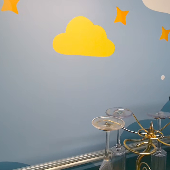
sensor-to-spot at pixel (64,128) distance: 0.670 m
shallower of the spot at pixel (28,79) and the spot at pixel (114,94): the spot at pixel (28,79)
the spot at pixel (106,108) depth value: 0.725 m
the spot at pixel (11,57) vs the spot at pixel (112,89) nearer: the spot at pixel (11,57)
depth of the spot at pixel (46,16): 0.604 m
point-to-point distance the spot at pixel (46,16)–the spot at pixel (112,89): 0.358 m
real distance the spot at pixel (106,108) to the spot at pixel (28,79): 0.337 m
